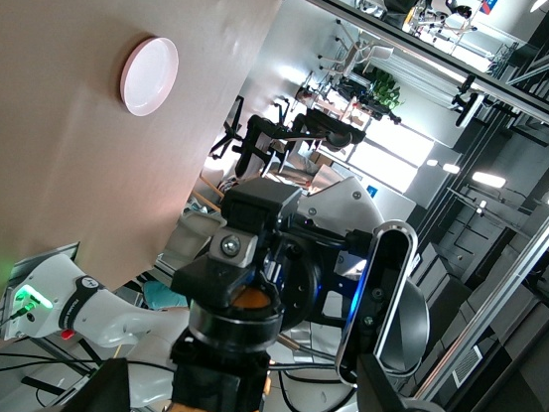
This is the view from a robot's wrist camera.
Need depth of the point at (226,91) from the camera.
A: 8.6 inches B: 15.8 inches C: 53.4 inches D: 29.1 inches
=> C
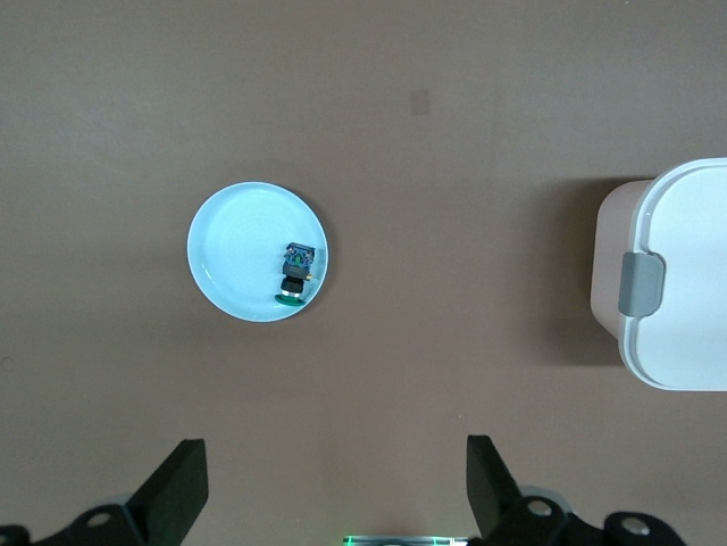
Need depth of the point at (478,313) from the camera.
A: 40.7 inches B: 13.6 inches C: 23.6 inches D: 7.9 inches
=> C
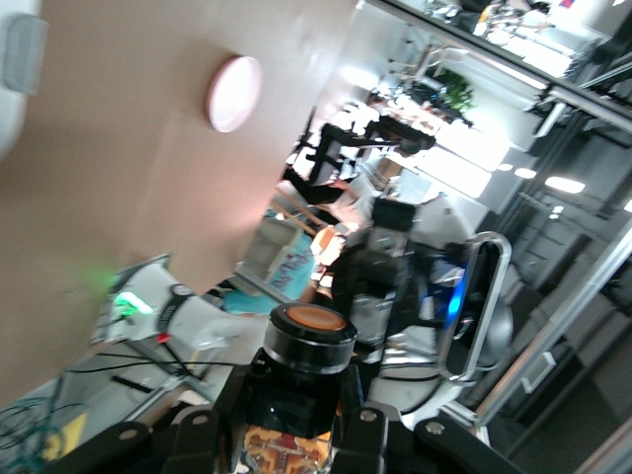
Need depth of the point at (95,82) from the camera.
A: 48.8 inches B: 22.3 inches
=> B
